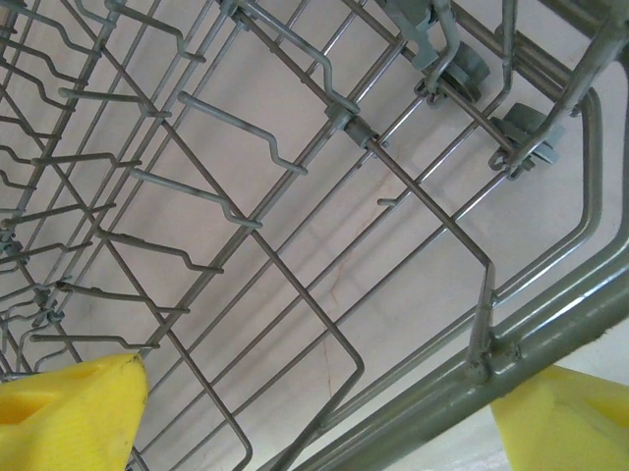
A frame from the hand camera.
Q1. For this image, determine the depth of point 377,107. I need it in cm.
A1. Somewhere near 23.0 centimetres.

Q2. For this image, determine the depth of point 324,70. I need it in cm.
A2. Somewhere near 22.4 centimetres.

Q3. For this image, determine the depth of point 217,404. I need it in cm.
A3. Somewhere near 28.6 centimetres.

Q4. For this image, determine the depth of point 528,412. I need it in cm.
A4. Somewhere near 7.8 centimetres.

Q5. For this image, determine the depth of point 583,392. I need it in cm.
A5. Somewhere near 7.2 centimetres.

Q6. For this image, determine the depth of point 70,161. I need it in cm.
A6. Somewhere near 32.2 centimetres.

